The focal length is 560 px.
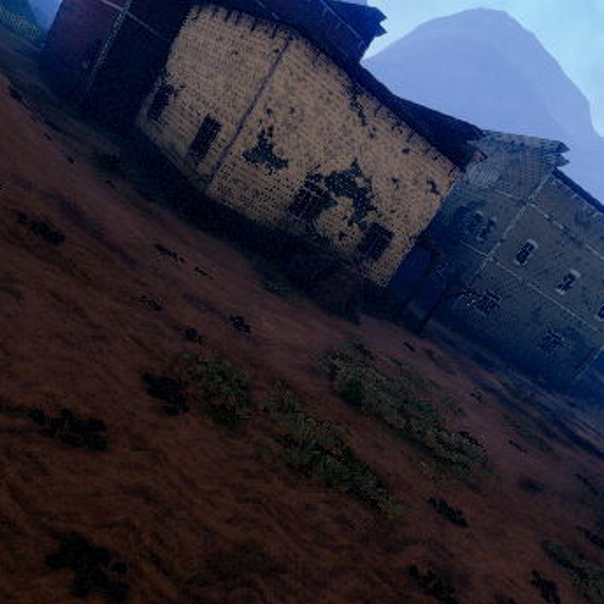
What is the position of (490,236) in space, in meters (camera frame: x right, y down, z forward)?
(12.11, -4.20, 36.12)

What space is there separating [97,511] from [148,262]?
8.12 m

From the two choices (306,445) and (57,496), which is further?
(306,445)

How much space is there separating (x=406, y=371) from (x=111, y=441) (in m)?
13.2

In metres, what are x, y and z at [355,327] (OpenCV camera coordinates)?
(1.90, 0.92, 19.91)

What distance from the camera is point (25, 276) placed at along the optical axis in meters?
8.77

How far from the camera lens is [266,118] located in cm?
1924

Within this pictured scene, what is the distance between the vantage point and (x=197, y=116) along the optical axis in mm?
21724

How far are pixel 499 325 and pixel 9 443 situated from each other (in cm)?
3554

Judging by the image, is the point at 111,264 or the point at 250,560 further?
the point at 111,264

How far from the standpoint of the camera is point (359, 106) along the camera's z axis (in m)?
20.6

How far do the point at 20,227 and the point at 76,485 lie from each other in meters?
6.37

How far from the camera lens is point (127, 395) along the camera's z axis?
7440 mm

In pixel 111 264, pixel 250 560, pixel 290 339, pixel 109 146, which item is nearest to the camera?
pixel 250 560

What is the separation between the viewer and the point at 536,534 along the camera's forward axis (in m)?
11.5

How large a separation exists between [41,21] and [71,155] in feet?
227

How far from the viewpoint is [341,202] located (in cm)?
2238

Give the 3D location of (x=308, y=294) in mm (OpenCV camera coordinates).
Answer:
(223, -268, 20115)

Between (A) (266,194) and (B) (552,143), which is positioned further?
(B) (552,143)

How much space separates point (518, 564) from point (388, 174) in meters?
16.3

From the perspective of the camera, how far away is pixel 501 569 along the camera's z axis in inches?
354

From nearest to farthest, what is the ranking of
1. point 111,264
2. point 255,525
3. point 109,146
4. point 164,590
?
point 164,590, point 255,525, point 111,264, point 109,146

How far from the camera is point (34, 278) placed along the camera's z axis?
896 centimetres
